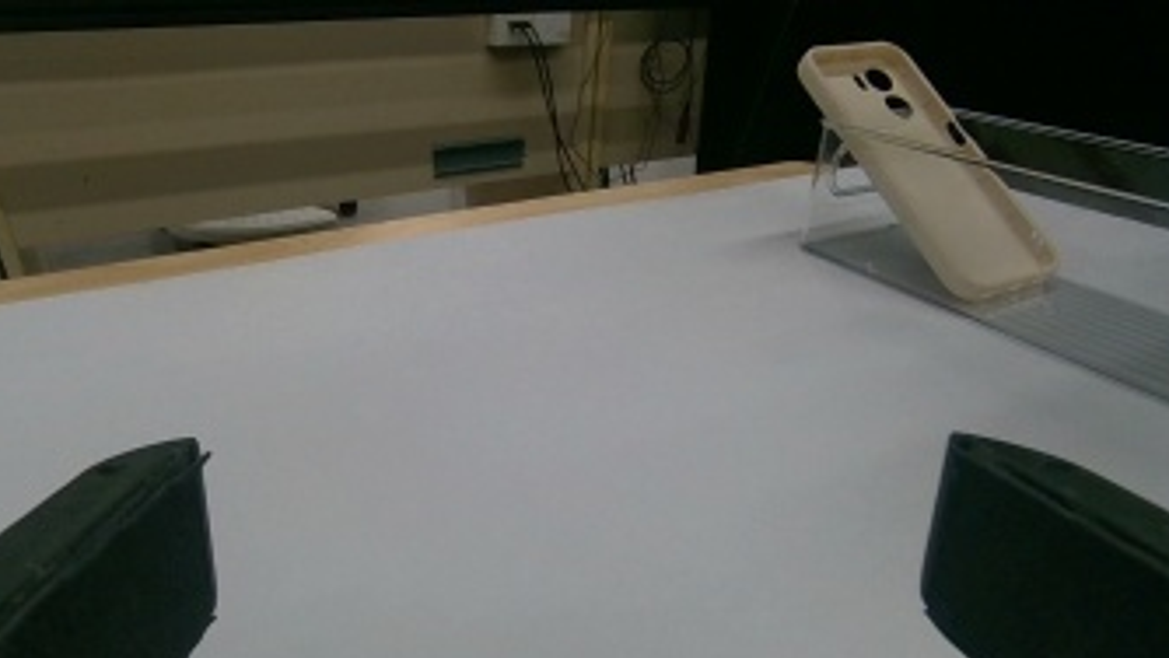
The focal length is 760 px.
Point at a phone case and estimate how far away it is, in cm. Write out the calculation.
Position in the image: (985, 246)
Edges: (832, 46), (1016, 289)
Size in pixels = sqrt((1016 - 832)**2 + (289 - 46)**2) = 305 px
Real size ~ 16.9 cm
Depth = focal length * real size / size in pixels = 760 * 16.9 / 305 = 42.1 cm
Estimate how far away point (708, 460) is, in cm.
26.6
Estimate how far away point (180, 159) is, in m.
1.329
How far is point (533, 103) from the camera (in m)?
1.579
